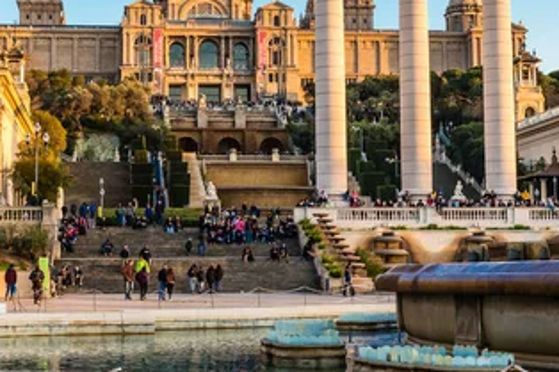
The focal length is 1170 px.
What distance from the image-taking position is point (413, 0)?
184ft

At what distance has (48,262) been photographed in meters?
41.1

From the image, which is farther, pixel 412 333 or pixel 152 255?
pixel 152 255

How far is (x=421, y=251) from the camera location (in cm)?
5007

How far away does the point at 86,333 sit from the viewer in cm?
2683

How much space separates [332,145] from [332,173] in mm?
1354

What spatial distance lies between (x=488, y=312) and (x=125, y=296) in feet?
70.0

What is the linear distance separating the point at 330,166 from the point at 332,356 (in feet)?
114

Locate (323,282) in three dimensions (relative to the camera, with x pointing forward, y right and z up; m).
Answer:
(42.82, 1.57, -3.47)

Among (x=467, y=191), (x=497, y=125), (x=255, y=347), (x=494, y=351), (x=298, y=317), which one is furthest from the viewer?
(x=467, y=191)

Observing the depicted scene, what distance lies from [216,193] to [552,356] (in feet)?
178

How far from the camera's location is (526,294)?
59.5ft

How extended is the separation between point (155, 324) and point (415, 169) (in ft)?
97.3

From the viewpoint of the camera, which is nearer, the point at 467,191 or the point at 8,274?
the point at 8,274

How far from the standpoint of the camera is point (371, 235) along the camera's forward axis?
5015cm

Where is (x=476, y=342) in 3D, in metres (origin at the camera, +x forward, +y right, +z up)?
(19.35, 3.19, -2.54)

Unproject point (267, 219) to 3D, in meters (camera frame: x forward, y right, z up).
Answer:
(53.60, -0.53, -1.53)

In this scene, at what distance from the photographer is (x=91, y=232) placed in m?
50.7

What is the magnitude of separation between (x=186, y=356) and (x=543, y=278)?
7651mm

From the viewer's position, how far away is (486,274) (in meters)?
18.7

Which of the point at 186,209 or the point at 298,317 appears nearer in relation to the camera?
the point at 298,317

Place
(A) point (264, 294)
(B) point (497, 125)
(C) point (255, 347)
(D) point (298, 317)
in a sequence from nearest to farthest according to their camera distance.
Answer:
(C) point (255, 347) < (D) point (298, 317) < (A) point (264, 294) < (B) point (497, 125)

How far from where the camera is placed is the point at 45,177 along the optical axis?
6087 centimetres
